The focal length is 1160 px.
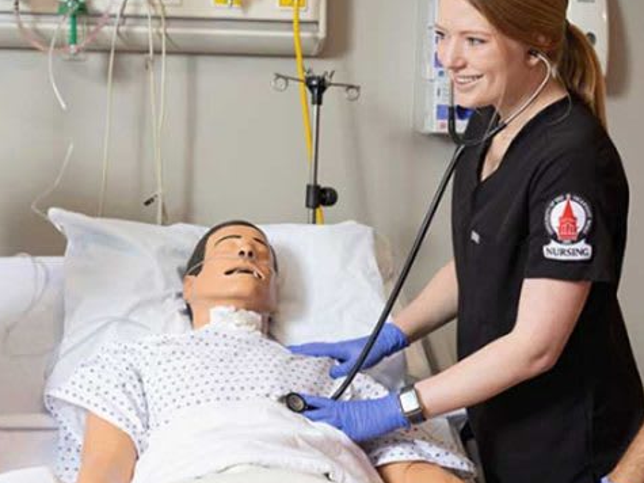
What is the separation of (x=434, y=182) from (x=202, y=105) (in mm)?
573

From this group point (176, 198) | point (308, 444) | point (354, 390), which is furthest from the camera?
point (176, 198)

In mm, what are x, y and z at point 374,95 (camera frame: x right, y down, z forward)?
(120, -332, 2691)

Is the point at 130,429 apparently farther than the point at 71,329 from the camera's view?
No

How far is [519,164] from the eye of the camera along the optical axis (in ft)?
5.74

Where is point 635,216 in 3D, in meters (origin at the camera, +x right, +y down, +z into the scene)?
(0.77, -0.06, 2.89)

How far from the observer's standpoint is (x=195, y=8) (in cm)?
251

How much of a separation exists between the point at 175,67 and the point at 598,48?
98 cm

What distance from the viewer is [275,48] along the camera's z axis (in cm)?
259

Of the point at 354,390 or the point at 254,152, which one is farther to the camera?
the point at 254,152

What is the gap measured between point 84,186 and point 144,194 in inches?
5.2

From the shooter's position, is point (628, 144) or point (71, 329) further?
point (628, 144)

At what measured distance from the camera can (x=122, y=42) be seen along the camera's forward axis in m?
2.52

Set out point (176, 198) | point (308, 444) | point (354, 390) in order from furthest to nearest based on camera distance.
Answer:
1. point (176, 198)
2. point (354, 390)
3. point (308, 444)

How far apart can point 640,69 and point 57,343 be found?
60.1 inches

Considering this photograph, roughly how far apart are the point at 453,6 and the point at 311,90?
0.80 meters

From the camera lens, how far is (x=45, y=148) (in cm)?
254

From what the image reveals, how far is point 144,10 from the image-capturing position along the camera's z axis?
2.47 m

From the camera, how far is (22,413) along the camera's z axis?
2.17 m

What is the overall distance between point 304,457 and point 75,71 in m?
1.23

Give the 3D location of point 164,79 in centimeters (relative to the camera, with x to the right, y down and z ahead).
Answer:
(-35, -36, 257)

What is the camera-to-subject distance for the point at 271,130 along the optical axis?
2.65 metres

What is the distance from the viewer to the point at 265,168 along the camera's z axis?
266cm
